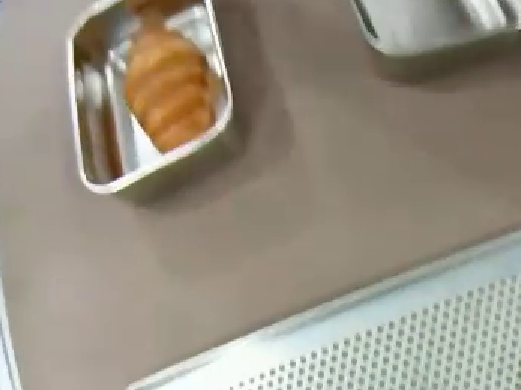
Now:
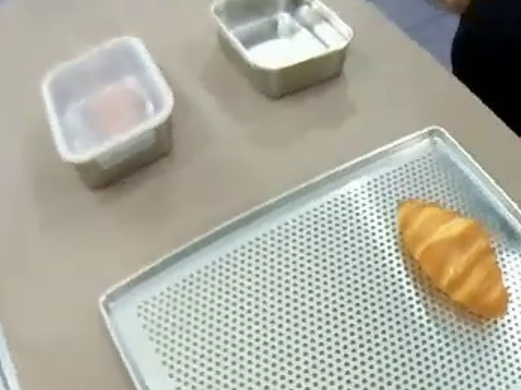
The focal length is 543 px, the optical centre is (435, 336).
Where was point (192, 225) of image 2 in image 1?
[251, 299]
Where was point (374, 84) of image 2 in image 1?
out of view
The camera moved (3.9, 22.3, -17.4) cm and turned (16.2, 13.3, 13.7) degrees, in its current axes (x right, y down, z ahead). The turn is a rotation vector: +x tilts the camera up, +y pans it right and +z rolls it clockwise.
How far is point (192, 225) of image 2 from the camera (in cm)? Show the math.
Match in image 1: (251, 299)
Lens distortion: too large to triangulate
Depth by eye ≈ 49.3 cm
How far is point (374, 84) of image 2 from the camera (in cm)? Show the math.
Match in image 1: out of view, so can't triangulate
Depth by eye ≈ 61.0 cm
